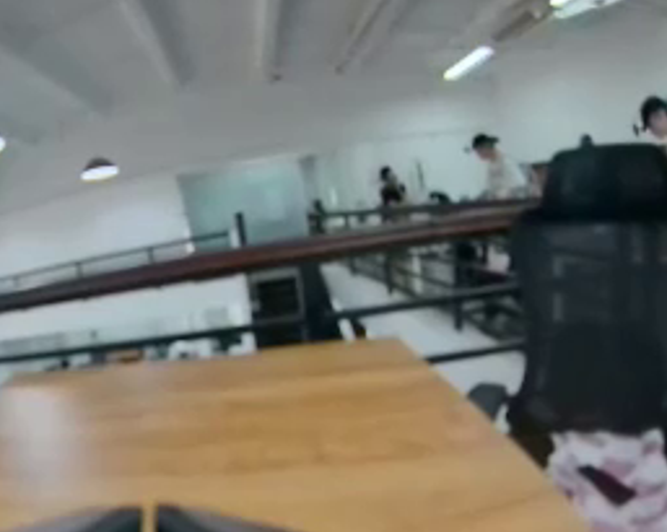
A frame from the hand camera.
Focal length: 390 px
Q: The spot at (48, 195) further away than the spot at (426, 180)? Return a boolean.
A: false
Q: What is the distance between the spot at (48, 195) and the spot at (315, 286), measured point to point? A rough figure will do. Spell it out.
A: six thousand four hundred sixty-two millimetres
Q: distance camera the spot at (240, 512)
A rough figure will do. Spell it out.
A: three hundred seventy-four millimetres
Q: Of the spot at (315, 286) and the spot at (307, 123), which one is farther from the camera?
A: the spot at (307, 123)
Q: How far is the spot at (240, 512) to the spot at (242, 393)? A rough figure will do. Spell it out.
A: three hundred eleven millimetres
